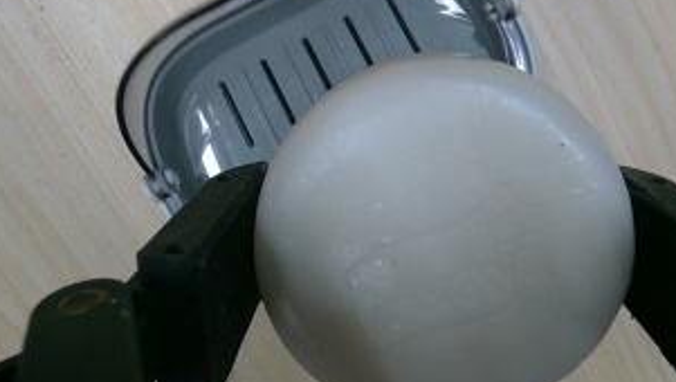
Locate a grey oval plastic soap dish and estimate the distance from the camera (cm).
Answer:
252,64, 19 centimetres
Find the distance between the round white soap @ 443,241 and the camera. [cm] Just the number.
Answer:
8
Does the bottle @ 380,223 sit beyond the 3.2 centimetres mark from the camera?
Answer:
not in this picture
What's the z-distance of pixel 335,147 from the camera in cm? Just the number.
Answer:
8
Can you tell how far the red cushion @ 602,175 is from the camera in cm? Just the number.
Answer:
can't see any red cushion
